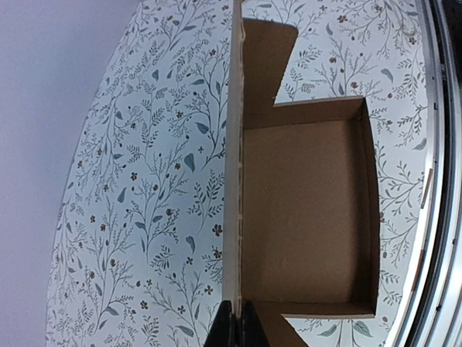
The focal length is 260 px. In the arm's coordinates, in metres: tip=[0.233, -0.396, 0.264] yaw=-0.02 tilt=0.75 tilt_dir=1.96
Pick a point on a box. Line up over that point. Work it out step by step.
Box: pixel (301, 242)
Going straight down, the gripper lands at: (304, 261)
Error right in the picture: about -0.004 m
Error up in the picture: about 0.025 m
Picture right, in the arm's axes = (cos(yaw), sin(yaw)) = (cos(-0.02), sin(-0.02)) = (1.000, -0.020)
Picture up, in the arm's axes = (-sin(yaw), cos(yaw)) = (0.020, 1.000)
Move = error right * picture right + error up * picture up = -0.004 * (1.000, -0.020) + 0.025 * (0.020, 1.000) = (-0.004, 0.025) m
Goal = tip + move = (0.233, -0.396) + (-0.004, 0.025) = (0.229, -0.371) m
Length of the move = sqrt((-0.004)^2 + 0.025^2) = 0.025 m
Lined up to begin with (within 0.02 m)? 0.025 >= 0.02, so no
